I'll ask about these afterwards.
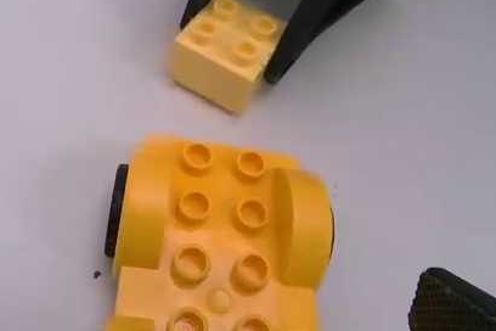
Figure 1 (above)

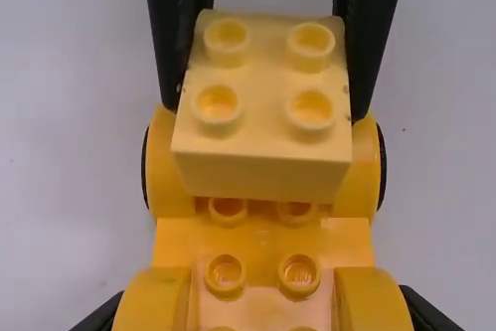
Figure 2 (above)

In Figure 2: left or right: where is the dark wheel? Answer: right
